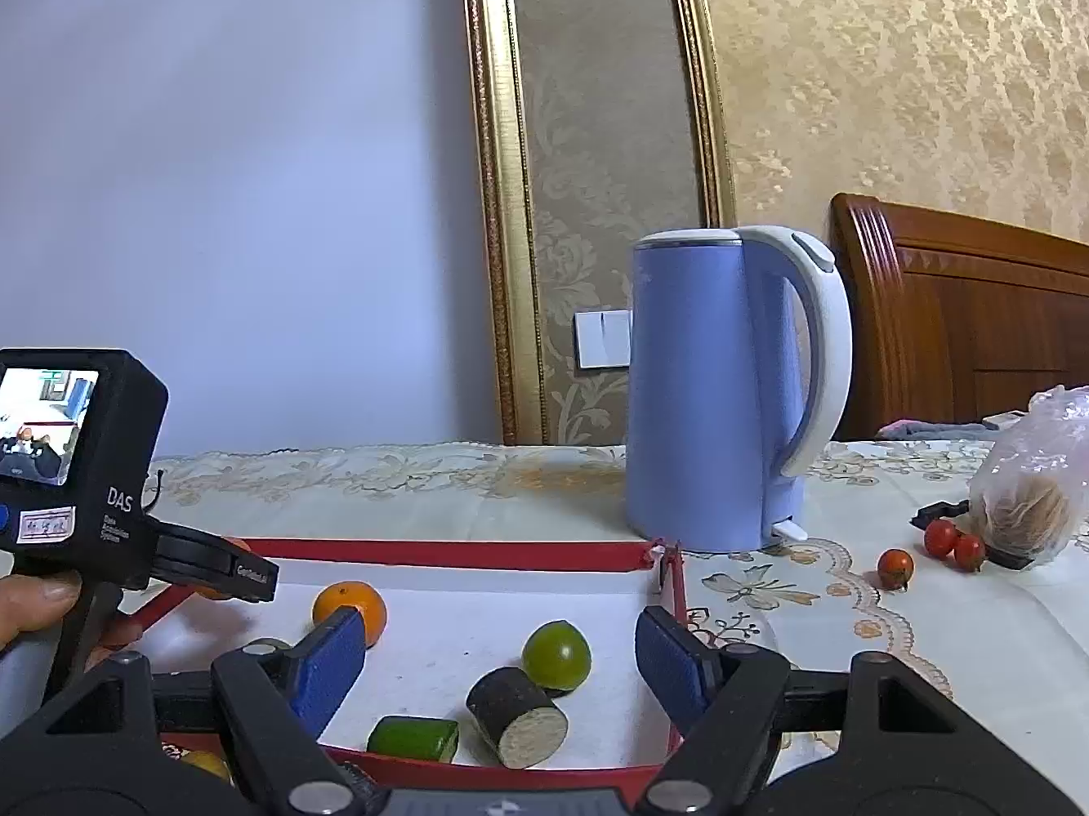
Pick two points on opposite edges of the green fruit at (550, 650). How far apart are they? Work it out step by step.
Physical span: about 3.5 cm
Edges: (533, 633), (583, 682)
Apparent span = sqrt((583 - 533)^2 + (682 - 633)^2) = 70 px
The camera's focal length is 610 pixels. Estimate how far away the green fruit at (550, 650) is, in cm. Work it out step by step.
Depth = focal length * physical span / apparent span = 610 * 3.5 / 70 = 30.5 cm
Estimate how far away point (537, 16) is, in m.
0.797
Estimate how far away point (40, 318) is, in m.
0.983
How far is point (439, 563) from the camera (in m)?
0.397
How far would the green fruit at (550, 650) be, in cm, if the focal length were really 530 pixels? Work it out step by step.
Depth = focal length * physical span / apparent span = 530 * 3.5 / 70 = 26.5 cm
